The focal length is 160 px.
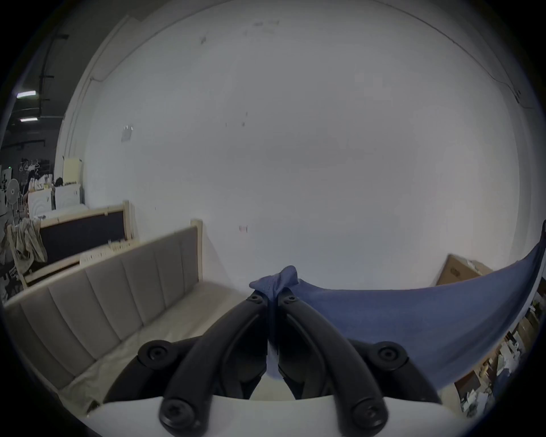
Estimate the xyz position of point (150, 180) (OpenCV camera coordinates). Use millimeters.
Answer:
(-884, -283, 931)

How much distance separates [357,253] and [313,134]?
60.3 cm

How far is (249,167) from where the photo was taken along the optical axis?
763 mm

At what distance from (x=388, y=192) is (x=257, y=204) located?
0.639m

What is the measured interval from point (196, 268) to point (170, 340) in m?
0.468

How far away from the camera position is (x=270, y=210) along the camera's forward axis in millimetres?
778

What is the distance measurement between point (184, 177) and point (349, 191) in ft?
2.964

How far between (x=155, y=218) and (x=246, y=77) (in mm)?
1106

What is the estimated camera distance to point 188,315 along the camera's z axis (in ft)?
2.016

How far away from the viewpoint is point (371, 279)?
0.714 metres

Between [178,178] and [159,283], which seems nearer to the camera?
[159,283]

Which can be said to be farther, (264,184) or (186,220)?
(186,220)

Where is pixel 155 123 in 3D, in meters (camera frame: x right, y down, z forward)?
(-0.863, -0.708, 0.840)

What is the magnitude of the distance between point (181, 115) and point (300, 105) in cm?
74.1

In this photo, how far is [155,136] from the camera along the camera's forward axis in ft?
2.818

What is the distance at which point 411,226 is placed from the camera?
61.8cm

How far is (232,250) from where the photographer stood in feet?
2.848

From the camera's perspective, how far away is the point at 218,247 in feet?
2.912

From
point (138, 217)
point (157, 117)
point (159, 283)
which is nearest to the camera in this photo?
point (159, 283)

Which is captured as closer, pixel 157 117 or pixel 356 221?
pixel 356 221

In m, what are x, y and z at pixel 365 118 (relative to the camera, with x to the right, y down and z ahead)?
(0.433, -0.476, 0.584)

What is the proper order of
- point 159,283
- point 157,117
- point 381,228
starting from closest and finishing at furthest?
point 159,283
point 381,228
point 157,117

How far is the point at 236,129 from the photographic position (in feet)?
2.430
